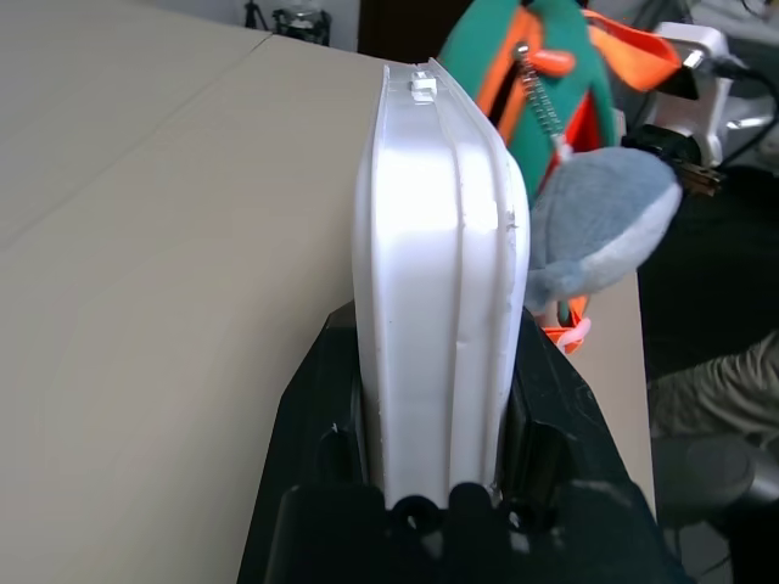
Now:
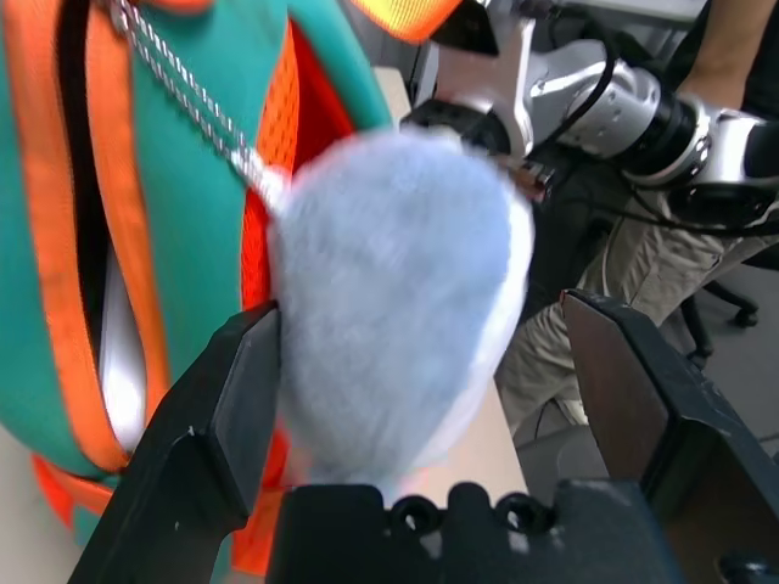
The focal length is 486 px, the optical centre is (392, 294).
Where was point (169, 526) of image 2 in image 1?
on the gripper
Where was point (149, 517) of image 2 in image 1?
on the gripper
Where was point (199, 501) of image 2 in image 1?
on the gripper
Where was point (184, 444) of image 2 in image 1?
on the gripper
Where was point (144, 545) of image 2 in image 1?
on the gripper
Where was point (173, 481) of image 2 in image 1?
on the gripper
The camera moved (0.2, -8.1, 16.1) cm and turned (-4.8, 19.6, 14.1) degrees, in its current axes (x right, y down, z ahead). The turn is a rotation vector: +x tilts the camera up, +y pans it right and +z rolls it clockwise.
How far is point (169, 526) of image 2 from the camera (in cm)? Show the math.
Same point in image 1: it moves with the camera, so can't triangulate
Depth ≈ 7.1 cm
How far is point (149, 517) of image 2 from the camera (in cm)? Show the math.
Same point in image 1: it moves with the camera, so can't triangulate
Depth ≈ 6.6 cm
